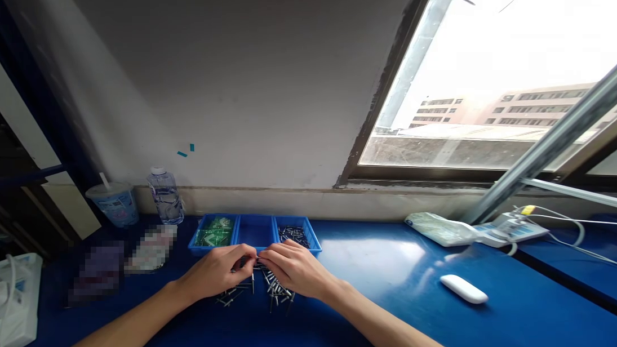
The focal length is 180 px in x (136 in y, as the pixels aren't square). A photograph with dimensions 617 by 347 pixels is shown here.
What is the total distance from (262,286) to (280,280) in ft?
0.24

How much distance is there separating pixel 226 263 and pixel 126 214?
36.5cm

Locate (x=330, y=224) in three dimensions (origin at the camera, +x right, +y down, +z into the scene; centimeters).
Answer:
(6.2, 21.7, 60.1)

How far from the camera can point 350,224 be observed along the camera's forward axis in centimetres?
62.6

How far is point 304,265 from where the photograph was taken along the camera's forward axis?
0.29 meters

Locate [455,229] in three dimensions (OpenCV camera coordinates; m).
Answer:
(0.369, 0.199, 0.595)

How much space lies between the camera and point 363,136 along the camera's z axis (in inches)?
20.59

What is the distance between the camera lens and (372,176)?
0.69 m

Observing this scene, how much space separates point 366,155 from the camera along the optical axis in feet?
1.99

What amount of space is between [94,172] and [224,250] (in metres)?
0.47

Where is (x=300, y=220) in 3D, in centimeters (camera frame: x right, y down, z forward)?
(-2.7, 17.8, 51.6)

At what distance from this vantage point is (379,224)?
652mm

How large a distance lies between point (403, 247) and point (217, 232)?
479mm

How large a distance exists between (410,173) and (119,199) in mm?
877

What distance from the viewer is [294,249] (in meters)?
0.31

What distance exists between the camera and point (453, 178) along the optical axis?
804 mm

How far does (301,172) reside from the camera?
0.52 meters

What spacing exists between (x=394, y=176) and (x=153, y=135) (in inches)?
29.97
